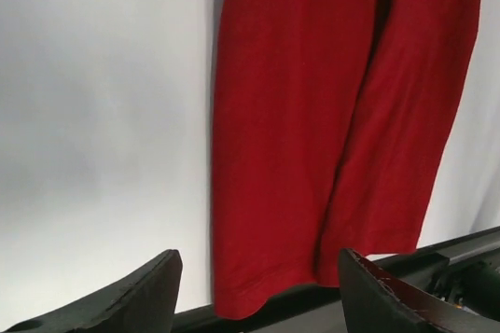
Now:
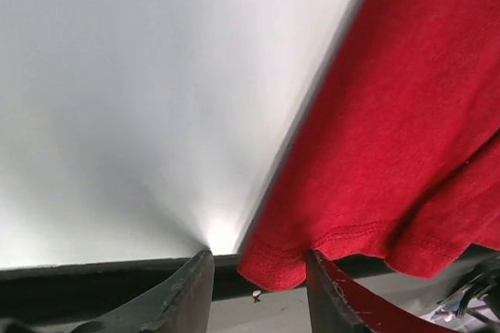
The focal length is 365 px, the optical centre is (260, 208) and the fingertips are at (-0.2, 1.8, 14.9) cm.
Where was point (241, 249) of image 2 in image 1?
[212, 300]
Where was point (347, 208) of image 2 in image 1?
[267, 253]
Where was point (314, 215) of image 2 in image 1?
[244, 262]
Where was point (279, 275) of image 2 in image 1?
[238, 307]
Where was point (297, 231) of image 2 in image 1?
[235, 274]
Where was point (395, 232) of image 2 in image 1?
[313, 261]
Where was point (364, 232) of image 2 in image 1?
[290, 267]
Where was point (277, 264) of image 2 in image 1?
[233, 299]
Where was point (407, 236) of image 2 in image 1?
[323, 261]
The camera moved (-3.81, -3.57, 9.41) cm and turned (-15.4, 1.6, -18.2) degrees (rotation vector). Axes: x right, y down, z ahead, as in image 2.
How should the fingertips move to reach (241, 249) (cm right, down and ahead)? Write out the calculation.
Same point in image 1: (212, 300)
Lens distortion: small
With the camera's turn undone = (212, 300) rotated by (15.4, -1.6, 18.2) degrees = (192, 181)
Parallax in y = 181 - 249 = -68 px
Pixels from centre = 181 - 208 = -27 px
Depth = (focal length * move down - pixels from centre * move ahead) / parallax = (365 * (-3.57) - (-27) * 9.41) / (-68) = (-1303.05 - (-254.07)) / (-68) = -1048.98 / (-68) = 15.4 cm
Right of the camera = (x - centre x) * depth / focal length = (241 - 260) * 15.4 / 365 = -0.8 cm
Down from the camera = (y - centre y) * depth / focal length = (249 - 208) * 15.4 / 365 = 1.7 cm
From the fingertips = (right, down, depth) - fingertips = (-0.8, 1.7, 15.4) - (-0.2, 1.8, 14.9) = (-0.6, -0.1, 0.5) cm
If I closed now, would that point be between the fingertips? yes
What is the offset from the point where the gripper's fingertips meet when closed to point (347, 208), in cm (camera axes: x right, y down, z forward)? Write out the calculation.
Same point in image 1: (267, 253)
Lens distortion: small
With the camera's turn undone = (267, 253) rotated by (15.4, -1.6, 18.2) degrees = (258, 154)
Parallax in x = 258 - 347 = -89 px
Pixels from centre = 258 - 260 = -2 px
Depth = (focal length * move right - pixels from centre * move ahead) / parallax = (365 * (-3.81) - (-2) * 9.41) / (-89) = (-1390.65 - (-18.82)) / (-89) = -1371.83 / (-89) = 15.4 cm
Right of the camera = (x - centre x) * depth / focal length = (347 - 260) * 15.4 / 365 = 3.7 cm
Down from the camera = (y - centre y) * depth / focal length = (208 - 208) * 15.4 / 365 = 0.0 cm
From the fingertips = (right, down, depth) - fingertips = (3.7, 0.0, 15.4) - (-0.2, 1.8, 14.9) = (3.9, -1.8, 0.5) cm
If I closed now, would that point be between the fingertips? no
